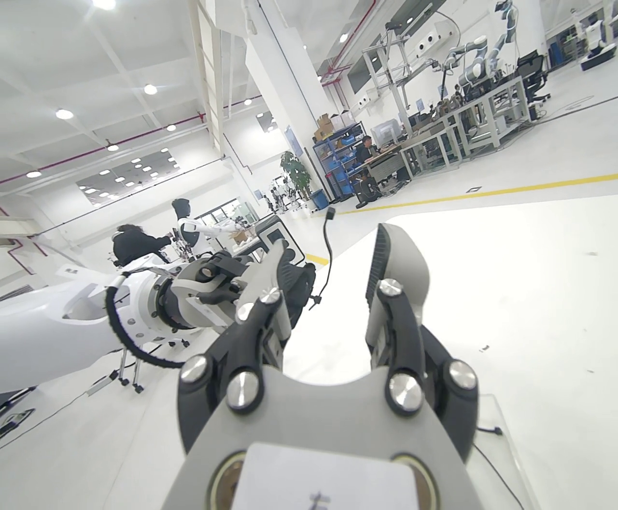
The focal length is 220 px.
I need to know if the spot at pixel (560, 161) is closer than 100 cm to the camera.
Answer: No.
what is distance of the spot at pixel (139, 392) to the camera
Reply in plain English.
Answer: Relative to the camera, the spot at pixel (139, 392) sits at a depth of 192.0 cm.
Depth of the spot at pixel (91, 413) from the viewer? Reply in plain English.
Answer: The camera sees the spot at pixel (91, 413) at a depth of 200.0 cm.
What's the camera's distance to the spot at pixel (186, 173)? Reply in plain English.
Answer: In this image, the depth of the spot at pixel (186, 173) is roughly 624.8 cm.
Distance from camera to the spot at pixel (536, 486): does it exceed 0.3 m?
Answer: No.
